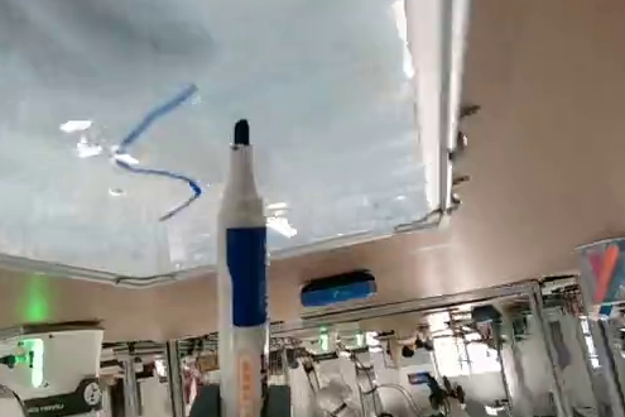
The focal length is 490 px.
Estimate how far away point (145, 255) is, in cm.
38.5
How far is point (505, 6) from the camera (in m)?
0.149
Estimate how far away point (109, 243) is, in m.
0.333
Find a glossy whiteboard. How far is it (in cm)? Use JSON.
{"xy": [30, 63], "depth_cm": 13.3}
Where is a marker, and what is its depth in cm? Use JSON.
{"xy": [240, 221], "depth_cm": 13.2}
